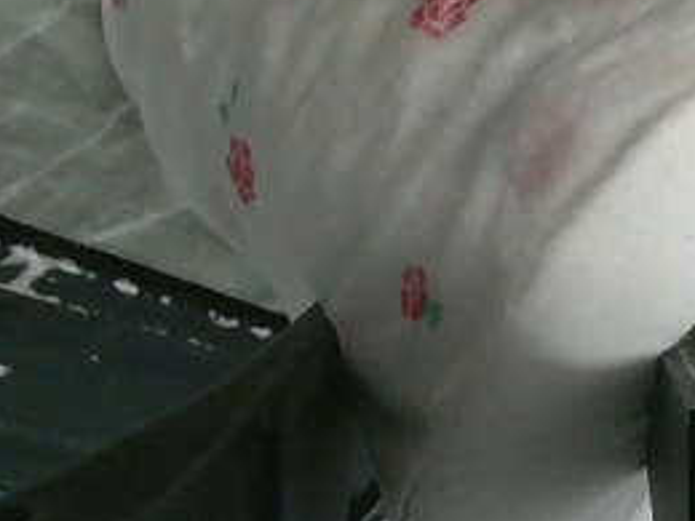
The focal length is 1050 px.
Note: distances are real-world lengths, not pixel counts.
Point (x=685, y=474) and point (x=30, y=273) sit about 14.7 centimetres from each other.
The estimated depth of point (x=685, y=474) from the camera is 11.0 centimetres.
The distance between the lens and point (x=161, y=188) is 22.1 centimetres.
